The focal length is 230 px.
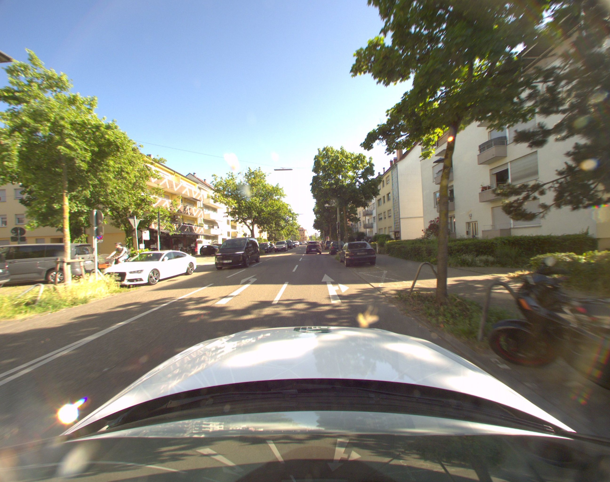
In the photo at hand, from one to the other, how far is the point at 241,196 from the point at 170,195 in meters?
9.88

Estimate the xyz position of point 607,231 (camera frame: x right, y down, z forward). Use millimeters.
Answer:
(14244, -382, 10916)

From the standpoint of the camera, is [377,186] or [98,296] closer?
[98,296]

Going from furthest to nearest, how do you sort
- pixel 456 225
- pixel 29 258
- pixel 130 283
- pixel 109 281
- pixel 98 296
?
pixel 456 225
pixel 29 258
pixel 130 283
pixel 109 281
pixel 98 296

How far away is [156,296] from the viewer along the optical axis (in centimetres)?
693

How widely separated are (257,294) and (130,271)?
607cm

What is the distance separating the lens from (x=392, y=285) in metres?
7.34

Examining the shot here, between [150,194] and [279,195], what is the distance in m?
14.3

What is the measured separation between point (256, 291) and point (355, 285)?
10.6ft

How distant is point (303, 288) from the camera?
24.1 ft

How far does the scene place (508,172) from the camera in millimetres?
16489

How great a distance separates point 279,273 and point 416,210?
28.5 metres

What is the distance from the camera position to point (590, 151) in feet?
13.7

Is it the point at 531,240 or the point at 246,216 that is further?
the point at 246,216

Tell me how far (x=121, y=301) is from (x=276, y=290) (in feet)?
14.9

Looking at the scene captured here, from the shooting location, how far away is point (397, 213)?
112 feet

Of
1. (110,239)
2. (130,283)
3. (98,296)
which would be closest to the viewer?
(98,296)

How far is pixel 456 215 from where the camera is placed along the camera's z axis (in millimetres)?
21316

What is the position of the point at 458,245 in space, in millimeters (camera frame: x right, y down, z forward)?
(7322, 266, 11188)

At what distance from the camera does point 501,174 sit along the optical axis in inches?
739

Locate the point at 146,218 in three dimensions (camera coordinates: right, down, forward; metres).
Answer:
(-16.28, -2.04, 22.79)

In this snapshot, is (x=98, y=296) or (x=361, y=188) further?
(x=361, y=188)

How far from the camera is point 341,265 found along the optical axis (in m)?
14.0
